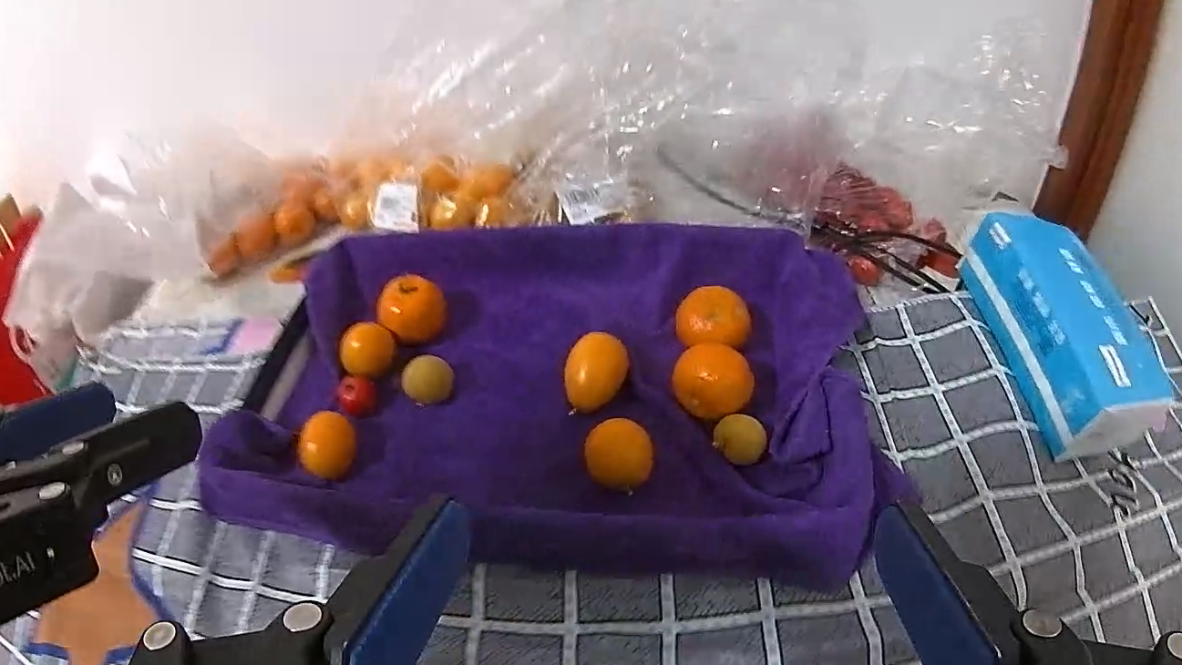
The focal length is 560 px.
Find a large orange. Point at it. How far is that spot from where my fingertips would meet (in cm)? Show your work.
Where the fingertips would meet: at (677, 507), depth ≈ 12.9 cm
Large orange: at (709, 378), depth ≈ 26.8 cm
Forward = object depth - fingertip depth = 26.8 - 12.9 = 13.9 cm
Right of the fingertips ≈ 1.6 cm
Down from the fingertips ≈ -2.4 cm
Straight-line distance = √(forward² + right² + down²) = √(13.9² + 1.6² + (-2.4)²) = 14.2 cm
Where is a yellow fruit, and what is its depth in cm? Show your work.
Position in the image: (598, 362)
Opposite edges: (596, 332), (596, 409)
Apparent size = 409 - 332 = 77 px
Physical size ≈ 4.0 cm
Distance = focal length × physical size / apparent size = 560 × 4.0 / 77 = 29.1 cm
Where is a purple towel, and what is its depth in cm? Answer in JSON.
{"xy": [502, 448], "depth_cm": 27.4}
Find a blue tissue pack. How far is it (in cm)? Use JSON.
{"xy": [1084, 362], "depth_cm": 23.9}
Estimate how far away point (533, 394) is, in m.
0.298
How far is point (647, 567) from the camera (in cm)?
22.8
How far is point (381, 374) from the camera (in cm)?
29.7
